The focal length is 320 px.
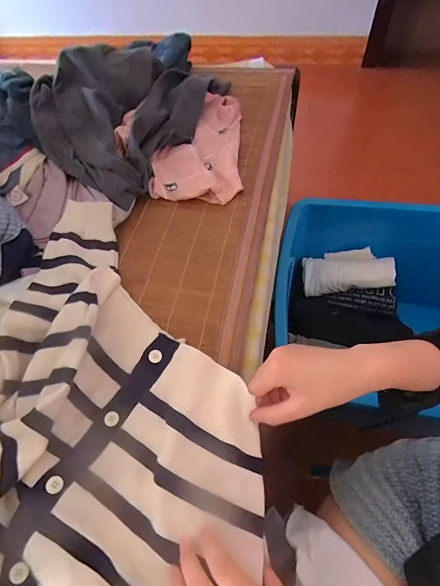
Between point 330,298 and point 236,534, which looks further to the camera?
point 330,298

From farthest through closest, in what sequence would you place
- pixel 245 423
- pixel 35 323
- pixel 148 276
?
pixel 148 276, pixel 35 323, pixel 245 423

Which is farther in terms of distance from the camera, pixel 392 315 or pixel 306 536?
pixel 392 315

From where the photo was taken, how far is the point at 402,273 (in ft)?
2.693

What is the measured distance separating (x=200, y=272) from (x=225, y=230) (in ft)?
0.272

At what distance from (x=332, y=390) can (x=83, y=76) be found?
2.020ft

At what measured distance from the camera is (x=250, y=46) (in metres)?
1.666

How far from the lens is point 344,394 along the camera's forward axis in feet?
1.017

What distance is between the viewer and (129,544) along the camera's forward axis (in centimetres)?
29.2

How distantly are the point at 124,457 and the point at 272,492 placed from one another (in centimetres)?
51.4

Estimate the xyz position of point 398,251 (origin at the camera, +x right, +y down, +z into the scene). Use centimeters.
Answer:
(43.2, -10.0, 77.4)

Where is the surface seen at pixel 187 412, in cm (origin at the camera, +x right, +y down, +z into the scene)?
(-3.6, 13.1, 34.9)

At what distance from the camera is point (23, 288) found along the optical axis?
1.379 feet

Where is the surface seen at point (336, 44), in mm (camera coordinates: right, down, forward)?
(561, -1195, 1536)

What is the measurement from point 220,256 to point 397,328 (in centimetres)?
48.4

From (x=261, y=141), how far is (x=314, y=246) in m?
0.317

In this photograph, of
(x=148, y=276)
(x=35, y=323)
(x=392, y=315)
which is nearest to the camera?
(x=35, y=323)

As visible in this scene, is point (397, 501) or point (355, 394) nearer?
point (355, 394)

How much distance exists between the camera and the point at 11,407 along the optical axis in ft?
1.132

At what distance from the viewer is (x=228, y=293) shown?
433mm

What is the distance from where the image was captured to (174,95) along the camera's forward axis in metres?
0.603

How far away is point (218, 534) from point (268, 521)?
492 millimetres

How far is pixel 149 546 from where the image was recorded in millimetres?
293
